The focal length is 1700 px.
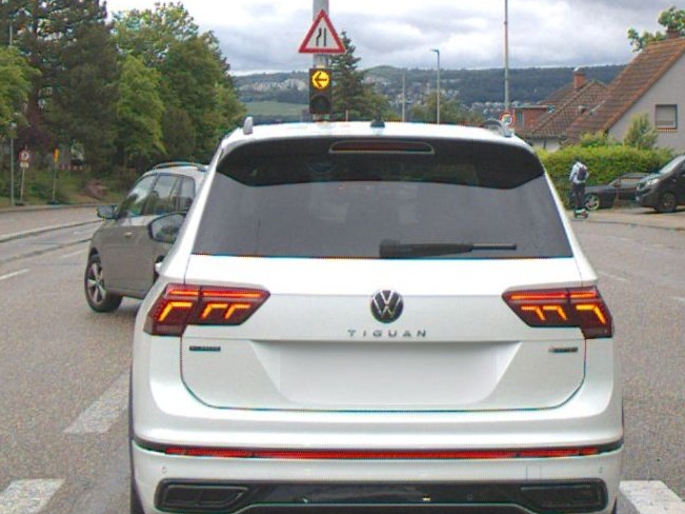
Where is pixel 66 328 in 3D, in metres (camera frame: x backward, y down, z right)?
(-16.14, 0.63, -2.59)

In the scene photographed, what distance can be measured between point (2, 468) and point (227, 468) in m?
3.46

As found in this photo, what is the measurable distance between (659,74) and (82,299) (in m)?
55.8

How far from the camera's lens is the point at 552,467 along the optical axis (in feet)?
18.0

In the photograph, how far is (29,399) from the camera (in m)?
11.1

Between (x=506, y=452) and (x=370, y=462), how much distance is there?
0.45 m

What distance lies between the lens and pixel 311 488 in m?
5.45

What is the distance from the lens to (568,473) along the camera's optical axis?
216 inches

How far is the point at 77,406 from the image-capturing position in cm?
1081

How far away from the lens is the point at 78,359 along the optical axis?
13.7 meters

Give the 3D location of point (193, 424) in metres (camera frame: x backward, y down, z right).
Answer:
(-5.51, 0.51, -0.48)

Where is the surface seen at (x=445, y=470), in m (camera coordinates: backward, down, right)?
(-5.44, 0.64, 0.33)

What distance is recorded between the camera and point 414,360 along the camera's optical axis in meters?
5.51

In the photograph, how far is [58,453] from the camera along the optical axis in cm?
912

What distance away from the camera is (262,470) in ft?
17.7
